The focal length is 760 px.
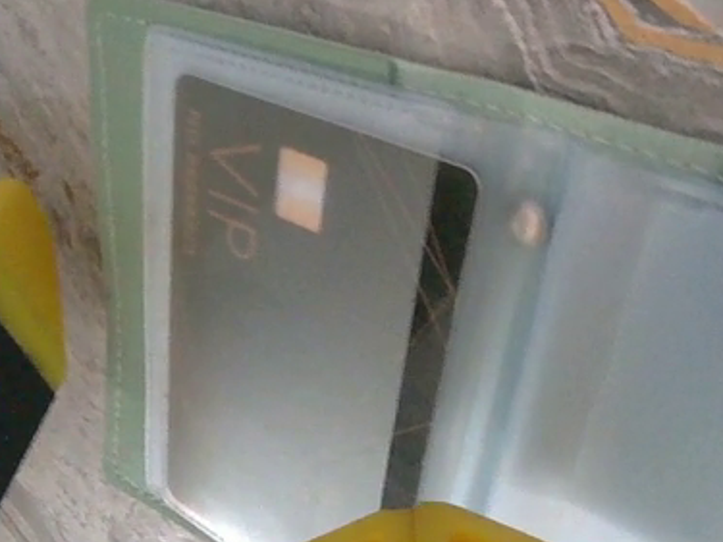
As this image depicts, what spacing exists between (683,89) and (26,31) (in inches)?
5.11

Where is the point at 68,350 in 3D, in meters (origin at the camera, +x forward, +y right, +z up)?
(0.179, -0.068, -0.018)

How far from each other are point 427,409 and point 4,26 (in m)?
0.118

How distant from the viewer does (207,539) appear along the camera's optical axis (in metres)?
0.167

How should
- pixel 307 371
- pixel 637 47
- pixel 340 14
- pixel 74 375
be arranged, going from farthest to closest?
pixel 74 375 > pixel 307 371 > pixel 340 14 > pixel 637 47

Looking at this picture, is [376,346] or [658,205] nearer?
[658,205]

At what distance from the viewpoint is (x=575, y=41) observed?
0.293 ft

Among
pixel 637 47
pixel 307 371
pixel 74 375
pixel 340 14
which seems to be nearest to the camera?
pixel 637 47

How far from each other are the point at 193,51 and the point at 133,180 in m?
0.031

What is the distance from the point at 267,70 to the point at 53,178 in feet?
0.224

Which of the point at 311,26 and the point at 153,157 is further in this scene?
the point at 153,157

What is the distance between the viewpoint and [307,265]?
0.125m

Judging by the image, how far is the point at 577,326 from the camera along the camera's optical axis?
99mm

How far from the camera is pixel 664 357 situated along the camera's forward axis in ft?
0.306

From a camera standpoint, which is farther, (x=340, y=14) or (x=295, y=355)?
(x=295, y=355)

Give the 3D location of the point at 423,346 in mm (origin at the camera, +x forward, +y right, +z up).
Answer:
(116, 10, -12)

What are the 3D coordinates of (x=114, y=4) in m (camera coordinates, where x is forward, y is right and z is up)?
(0.137, -0.044, 0.048)

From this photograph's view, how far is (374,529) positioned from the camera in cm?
8.4

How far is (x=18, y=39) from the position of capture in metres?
0.157

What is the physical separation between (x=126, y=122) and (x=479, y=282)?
77 millimetres

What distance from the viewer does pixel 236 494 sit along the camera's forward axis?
155 millimetres

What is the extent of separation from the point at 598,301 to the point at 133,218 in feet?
0.305

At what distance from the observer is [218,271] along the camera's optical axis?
0.139 metres
